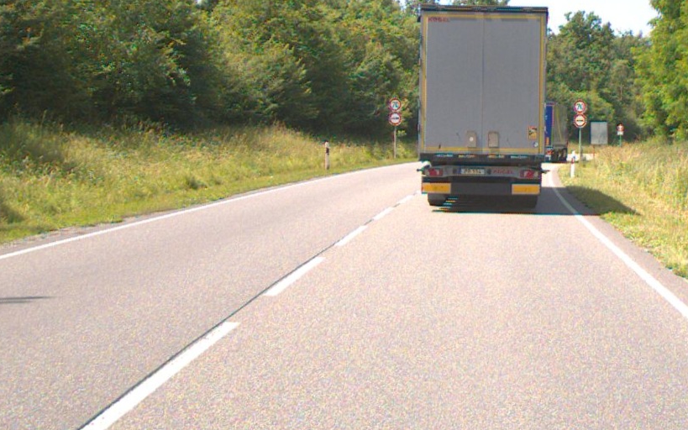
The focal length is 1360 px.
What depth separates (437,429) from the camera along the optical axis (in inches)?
283

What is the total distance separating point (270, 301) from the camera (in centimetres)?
1263

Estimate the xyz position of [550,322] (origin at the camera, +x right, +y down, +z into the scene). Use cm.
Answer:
(168, 85, 1104)

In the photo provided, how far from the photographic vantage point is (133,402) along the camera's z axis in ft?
26.2

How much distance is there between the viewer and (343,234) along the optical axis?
2098 centimetres

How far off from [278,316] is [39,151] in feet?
79.9

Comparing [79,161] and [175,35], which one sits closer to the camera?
[79,161]

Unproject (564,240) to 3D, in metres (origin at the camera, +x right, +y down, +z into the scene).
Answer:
(3.26, 0.38, 19.94)

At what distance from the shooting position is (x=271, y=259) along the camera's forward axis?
55.6 feet

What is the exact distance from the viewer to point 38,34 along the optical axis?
1610 inches

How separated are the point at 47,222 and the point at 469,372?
16.7m

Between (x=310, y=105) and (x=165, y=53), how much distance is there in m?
28.1

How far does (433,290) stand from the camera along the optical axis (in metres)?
13.5

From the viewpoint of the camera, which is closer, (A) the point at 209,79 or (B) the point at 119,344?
(B) the point at 119,344

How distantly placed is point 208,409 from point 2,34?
28.3m

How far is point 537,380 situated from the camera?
8.44 meters

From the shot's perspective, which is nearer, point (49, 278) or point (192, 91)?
point (49, 278)

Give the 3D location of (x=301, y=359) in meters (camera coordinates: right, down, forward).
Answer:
(-0.28, 0.94, 9.40)

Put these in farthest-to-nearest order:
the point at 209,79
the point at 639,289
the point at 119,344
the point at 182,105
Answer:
the point at 209,79 → the point at 182,105 → the point at 639,289 → the point at 119,344

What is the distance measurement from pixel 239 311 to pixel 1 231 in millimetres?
10811

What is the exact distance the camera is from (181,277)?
1488 centimetres

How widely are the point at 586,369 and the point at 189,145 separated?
38.9 m

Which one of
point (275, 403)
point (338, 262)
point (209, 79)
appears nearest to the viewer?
point (275, 403)
